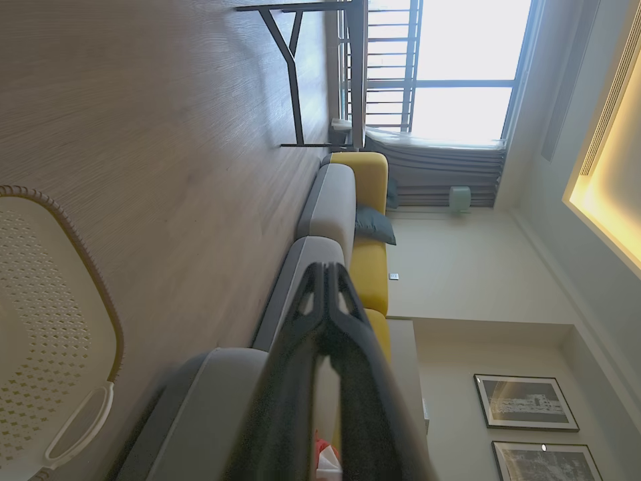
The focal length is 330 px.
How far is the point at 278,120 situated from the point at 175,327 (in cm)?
123.3

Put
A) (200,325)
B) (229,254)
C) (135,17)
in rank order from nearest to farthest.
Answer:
1. (135,17)
2. (200,325)
3. (229,254)

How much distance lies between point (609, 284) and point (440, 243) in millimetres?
1459

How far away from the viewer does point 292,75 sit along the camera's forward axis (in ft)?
5.253

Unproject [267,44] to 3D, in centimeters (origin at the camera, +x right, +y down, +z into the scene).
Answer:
(-25.3, -92.7, 150.6)

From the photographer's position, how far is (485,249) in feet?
11.020

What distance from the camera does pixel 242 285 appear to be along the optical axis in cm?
132.1

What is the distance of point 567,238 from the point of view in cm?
293.6

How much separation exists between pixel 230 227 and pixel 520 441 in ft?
8.007

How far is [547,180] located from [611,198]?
91.2cm

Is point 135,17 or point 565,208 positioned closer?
point 135,17

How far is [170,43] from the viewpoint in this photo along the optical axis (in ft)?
2.648

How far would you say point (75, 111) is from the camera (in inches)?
22.07

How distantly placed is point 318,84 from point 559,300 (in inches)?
112.53

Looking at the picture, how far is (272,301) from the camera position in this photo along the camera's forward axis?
5.083 feet

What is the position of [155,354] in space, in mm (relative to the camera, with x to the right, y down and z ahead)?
(-395, 272, 799)

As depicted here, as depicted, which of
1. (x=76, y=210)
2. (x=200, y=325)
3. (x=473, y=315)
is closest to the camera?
(x=76, y=210)

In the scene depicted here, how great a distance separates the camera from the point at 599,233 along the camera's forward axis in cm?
241.5

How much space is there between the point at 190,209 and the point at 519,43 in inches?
152.25

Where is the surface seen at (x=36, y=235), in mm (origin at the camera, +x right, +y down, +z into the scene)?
(-335, -6, 387)

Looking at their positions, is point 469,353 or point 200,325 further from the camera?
point 469,353

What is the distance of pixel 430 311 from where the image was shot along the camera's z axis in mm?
2654

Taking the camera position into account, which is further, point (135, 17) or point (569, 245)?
point (569, 245)
